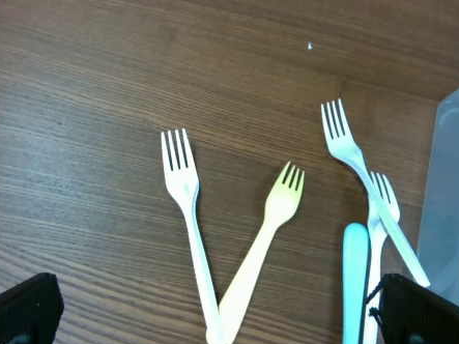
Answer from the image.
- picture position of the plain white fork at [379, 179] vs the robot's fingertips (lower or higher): higher
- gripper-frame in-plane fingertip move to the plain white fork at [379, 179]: right: 0.140 m, then down: 0.066 m
